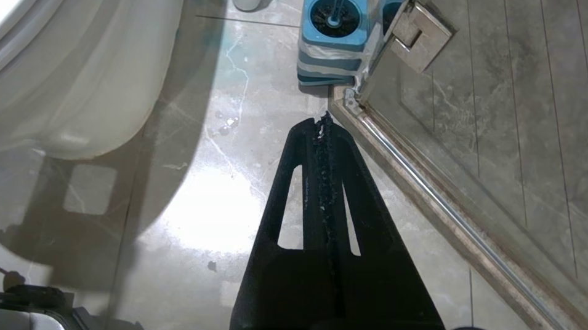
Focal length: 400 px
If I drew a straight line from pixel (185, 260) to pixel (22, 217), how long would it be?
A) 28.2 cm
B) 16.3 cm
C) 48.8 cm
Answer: A
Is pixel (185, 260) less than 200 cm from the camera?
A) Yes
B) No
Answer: A
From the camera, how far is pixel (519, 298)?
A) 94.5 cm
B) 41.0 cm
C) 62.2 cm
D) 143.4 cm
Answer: C
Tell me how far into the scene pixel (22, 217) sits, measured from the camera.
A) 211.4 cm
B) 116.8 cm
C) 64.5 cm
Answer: C
